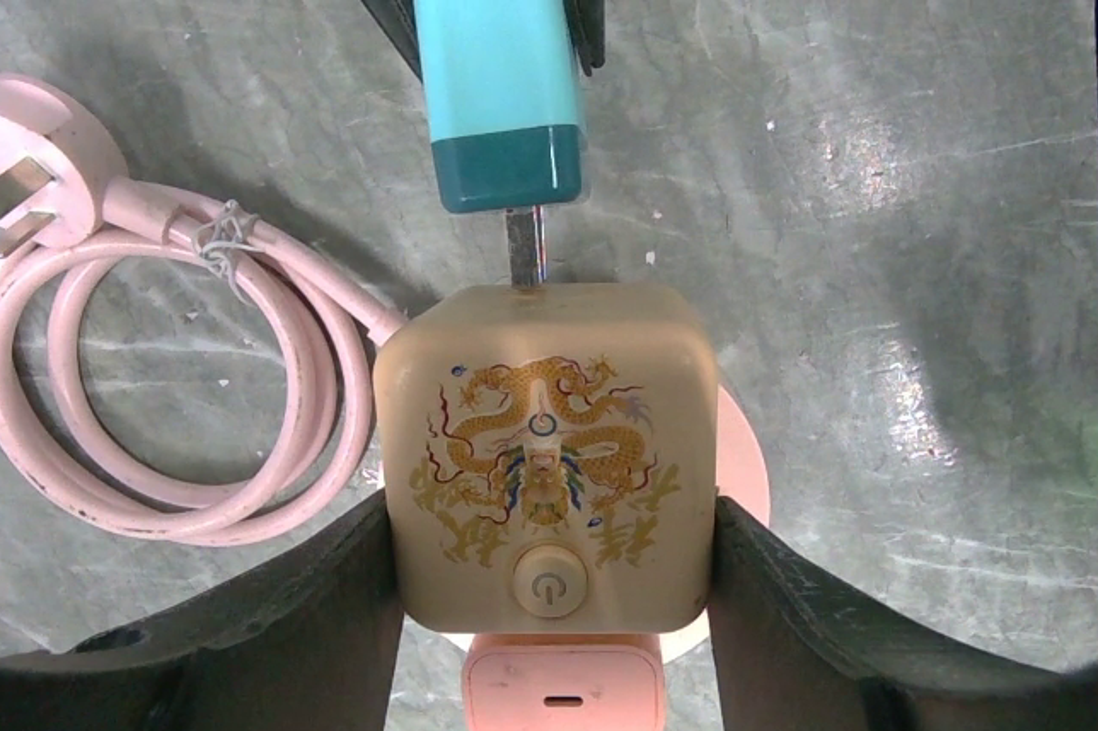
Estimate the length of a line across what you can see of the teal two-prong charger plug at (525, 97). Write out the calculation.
Physical size ≈ 2.7 cm
Edge pixels: (429, 108), (578, 92)
Size in the image = √((578 − 429)² + (108 − 92)²) = 150 px
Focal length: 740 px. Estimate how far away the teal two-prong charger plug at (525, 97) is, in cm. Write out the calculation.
Distance = focal length × physical size / size in the image = 740 × 2.7 / 150 = 13.3 cm
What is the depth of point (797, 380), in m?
0.206
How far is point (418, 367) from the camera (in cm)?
11.6
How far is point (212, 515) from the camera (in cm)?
21.0
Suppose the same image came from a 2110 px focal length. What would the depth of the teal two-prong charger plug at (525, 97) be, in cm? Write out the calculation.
Distance = focal length × physical size / size in the image = 2110 × 2.7 / 150 = 38.0 cm
